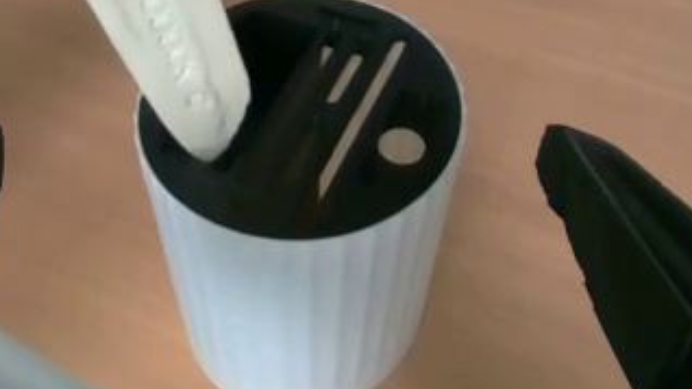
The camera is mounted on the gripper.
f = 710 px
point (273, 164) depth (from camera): 30.3 cm
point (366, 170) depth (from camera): 30.4 cm
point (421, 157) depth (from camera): 30.7 cm
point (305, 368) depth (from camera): 36.8 cm
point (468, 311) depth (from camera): 47.1 cm
